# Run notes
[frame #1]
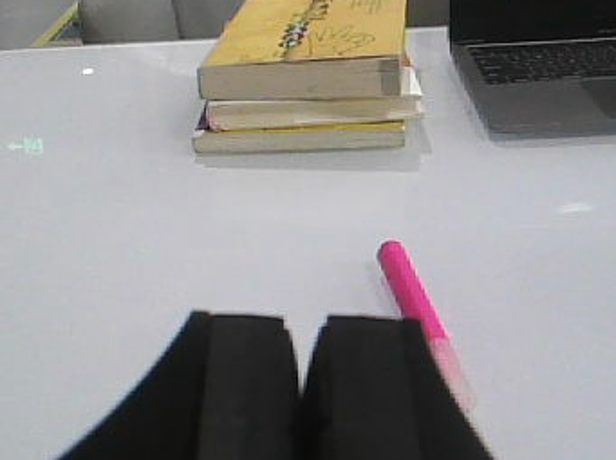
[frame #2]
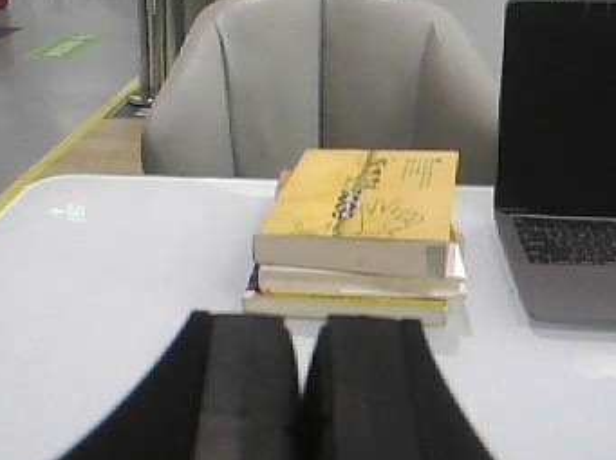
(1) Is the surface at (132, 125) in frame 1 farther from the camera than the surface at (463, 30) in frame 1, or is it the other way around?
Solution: the surface at (463, 30) in frame 1
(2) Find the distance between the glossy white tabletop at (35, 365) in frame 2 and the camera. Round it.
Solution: approx. 61 cm
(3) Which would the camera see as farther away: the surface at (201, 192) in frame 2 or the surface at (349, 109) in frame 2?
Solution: the surface at (349, 109) in frame 2
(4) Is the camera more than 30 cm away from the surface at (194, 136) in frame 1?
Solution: yes
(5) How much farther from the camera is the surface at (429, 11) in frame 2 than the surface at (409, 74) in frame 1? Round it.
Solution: 54 cm
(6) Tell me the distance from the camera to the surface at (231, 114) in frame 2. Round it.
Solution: approx. 117 cm
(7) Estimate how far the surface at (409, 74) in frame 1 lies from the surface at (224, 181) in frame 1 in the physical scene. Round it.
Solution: approx. 17 cm
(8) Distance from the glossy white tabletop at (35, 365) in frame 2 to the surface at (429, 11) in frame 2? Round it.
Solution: approx. 78 cm
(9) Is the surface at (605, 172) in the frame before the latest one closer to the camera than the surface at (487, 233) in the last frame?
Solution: yes
